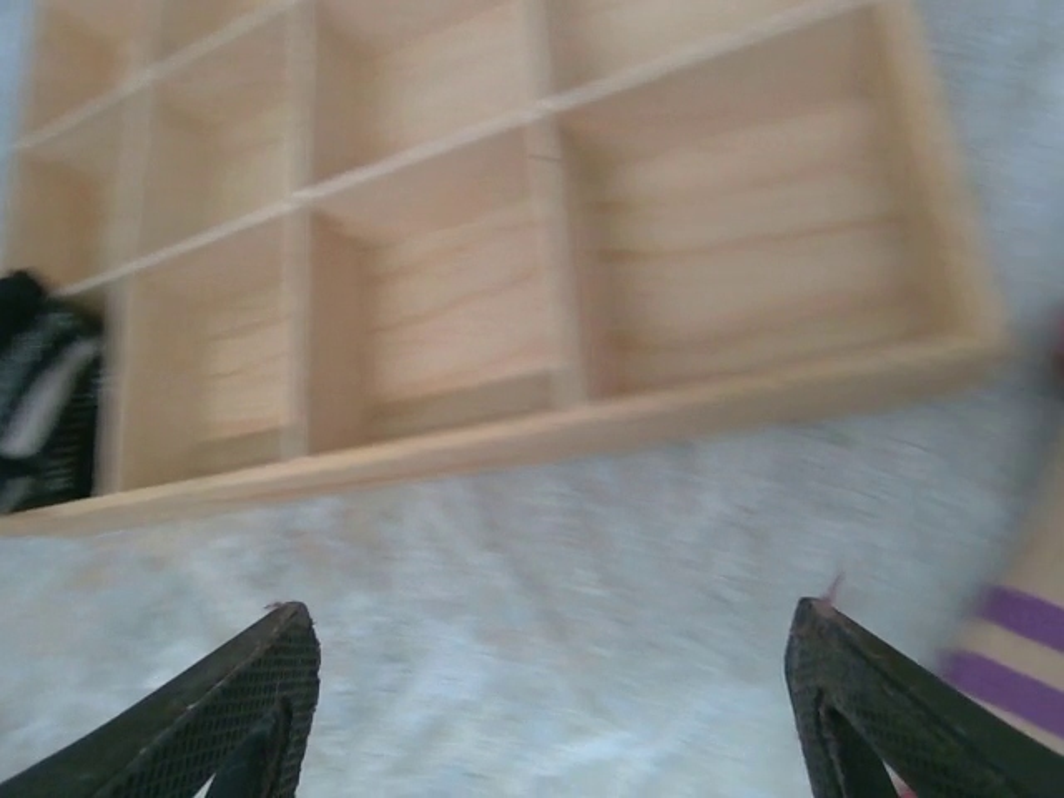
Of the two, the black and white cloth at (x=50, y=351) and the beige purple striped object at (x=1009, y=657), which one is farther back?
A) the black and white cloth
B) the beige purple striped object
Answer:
A)
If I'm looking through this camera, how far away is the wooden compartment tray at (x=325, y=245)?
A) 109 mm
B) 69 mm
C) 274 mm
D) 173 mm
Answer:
C)
